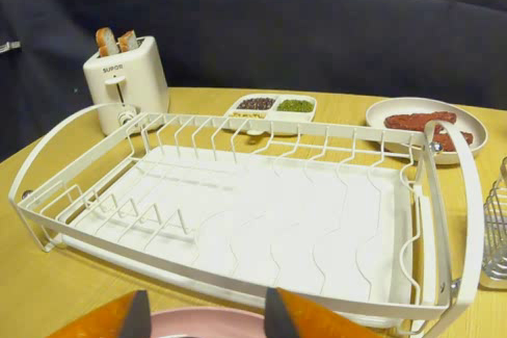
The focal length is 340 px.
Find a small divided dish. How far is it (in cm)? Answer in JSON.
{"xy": [285, 122], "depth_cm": 40.4}
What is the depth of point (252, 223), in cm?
35.4
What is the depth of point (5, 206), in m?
0.477
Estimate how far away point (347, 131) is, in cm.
38.3
